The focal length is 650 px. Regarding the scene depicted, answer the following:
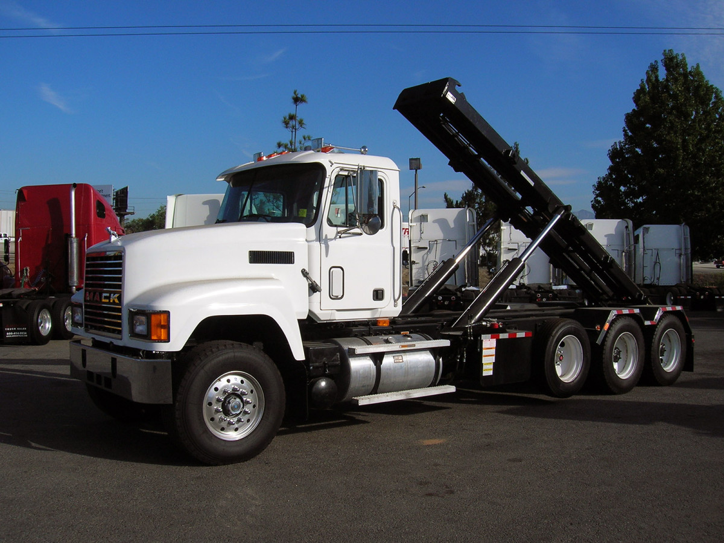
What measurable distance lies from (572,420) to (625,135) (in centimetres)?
2832

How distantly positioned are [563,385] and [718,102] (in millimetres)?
27148

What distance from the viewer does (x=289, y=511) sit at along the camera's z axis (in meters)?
4.51

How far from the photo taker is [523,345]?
8195 mm

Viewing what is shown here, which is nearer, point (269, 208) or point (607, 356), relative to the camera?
point (269, 208)

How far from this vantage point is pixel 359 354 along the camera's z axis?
6.57 metres

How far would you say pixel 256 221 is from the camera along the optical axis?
6.76m

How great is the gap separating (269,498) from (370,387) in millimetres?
2125

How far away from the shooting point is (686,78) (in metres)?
30.3

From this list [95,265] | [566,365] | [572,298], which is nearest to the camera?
[95,265]

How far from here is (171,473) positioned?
5406 mm

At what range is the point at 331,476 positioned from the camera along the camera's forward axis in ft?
17.5

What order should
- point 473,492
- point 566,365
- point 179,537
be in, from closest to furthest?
point 179,537
point 473,492
point 566,365

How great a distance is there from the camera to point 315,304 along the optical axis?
6660 millimetres

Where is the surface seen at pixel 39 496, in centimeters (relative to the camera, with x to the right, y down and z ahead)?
(-241, 168, 482)

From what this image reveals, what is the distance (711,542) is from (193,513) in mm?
3394

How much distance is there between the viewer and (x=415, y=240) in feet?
64.9

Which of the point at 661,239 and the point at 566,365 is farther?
the point at 661,239

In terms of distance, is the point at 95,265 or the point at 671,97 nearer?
the point at 95,265

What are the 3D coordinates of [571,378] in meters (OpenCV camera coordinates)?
(2.81, 1.43, 8.64)

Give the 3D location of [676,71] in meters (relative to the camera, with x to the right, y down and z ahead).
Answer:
(14.84, -9.45, 30.50)

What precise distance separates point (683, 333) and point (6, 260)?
15370mm

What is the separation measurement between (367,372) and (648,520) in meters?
3.02
